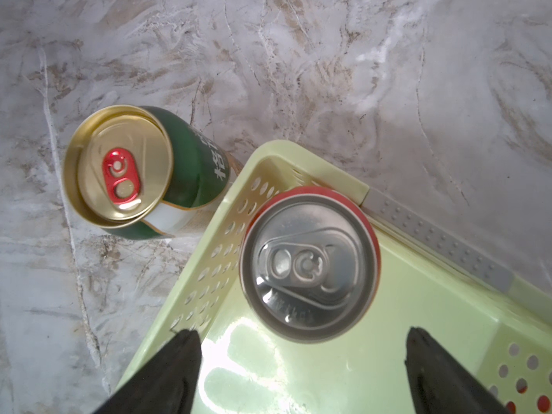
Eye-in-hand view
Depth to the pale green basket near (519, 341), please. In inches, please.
Approximately 6.9 inches.
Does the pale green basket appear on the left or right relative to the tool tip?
Right.
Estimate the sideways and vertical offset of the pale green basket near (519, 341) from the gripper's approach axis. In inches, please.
5.7 inches right, then 2.8 inches down.
